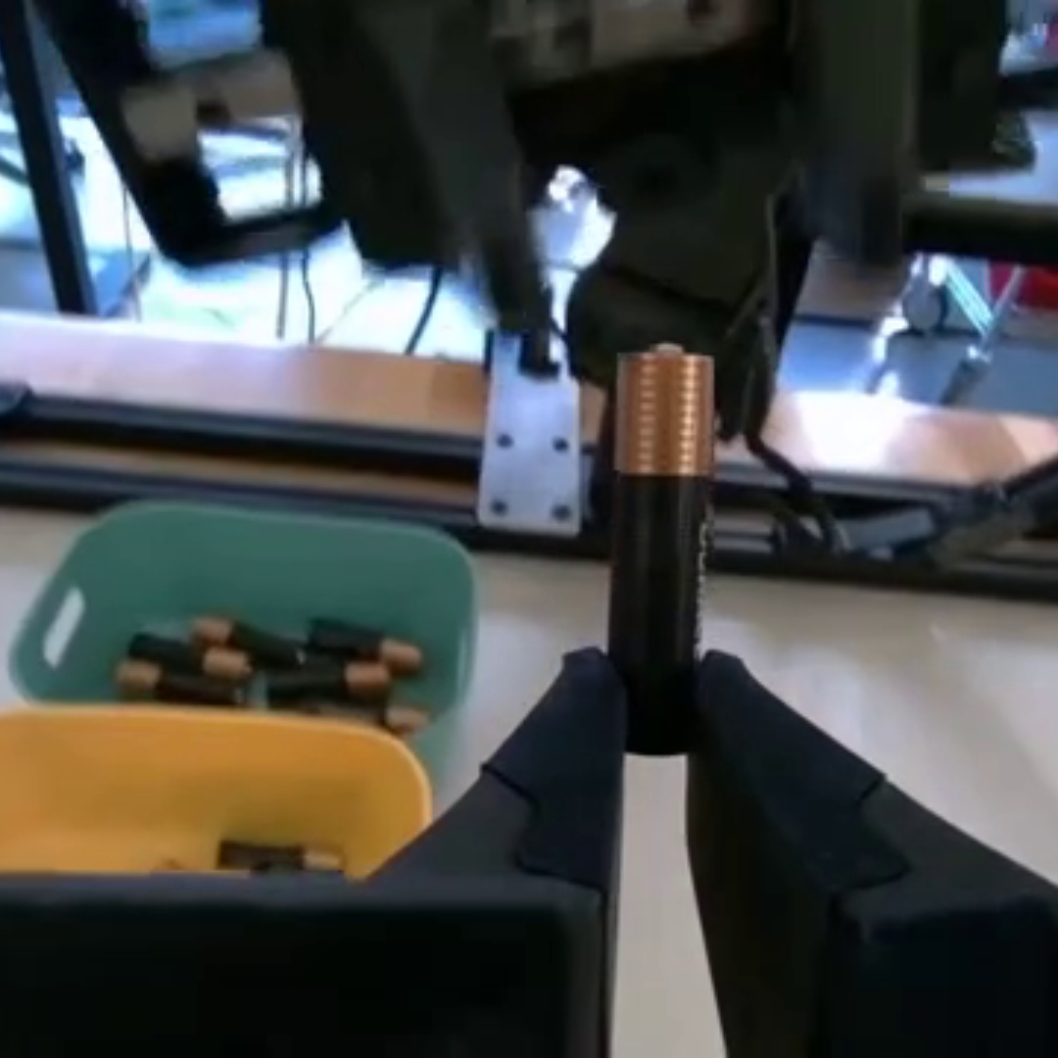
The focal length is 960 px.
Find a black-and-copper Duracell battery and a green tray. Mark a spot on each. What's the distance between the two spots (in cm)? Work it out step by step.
Black-and-copper Duracell battery: pixel (665, 380), depth ≈ 9.5 cm
Green tray: pixel (168, 562), depth ≈ 38.7 cm
Offset in the image plane ≈ 16.4 cm
Depth offset = 38.7 - 9.5 = 29.2 cm
Total distance = √(offset in the image plane² + depth offset²) = √(16.4² + 29.2²) = 33.5 cm
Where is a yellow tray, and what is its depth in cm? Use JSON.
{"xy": [86, 789], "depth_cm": 32.1}
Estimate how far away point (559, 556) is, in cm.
46.7
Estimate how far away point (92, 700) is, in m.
0.355
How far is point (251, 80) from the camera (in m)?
0.156
